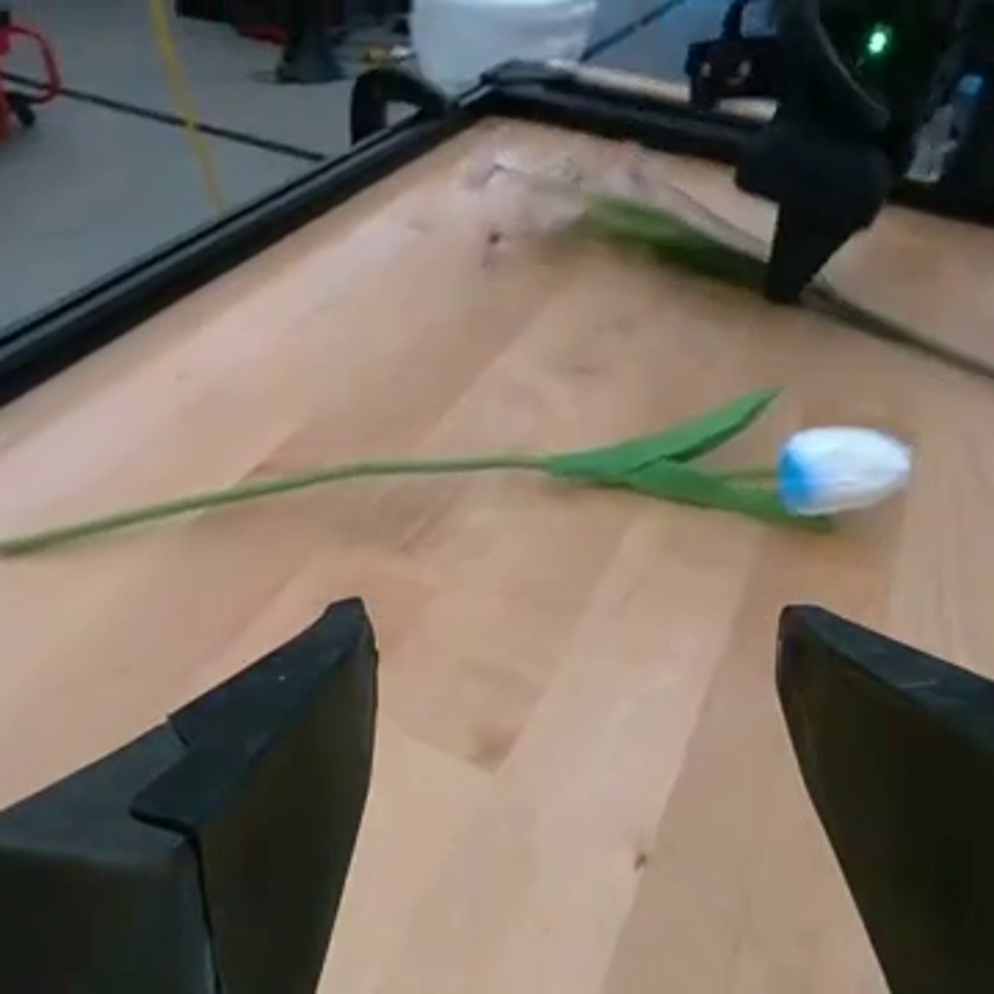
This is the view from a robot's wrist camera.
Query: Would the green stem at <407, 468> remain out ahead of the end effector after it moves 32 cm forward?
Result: no
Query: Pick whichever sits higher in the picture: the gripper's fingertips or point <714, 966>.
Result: the gripper's fingertips
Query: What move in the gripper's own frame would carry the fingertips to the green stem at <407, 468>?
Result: left by 5 cm, down by 5 cm and forward by 24 cm
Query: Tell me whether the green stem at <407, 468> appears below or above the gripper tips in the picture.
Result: above
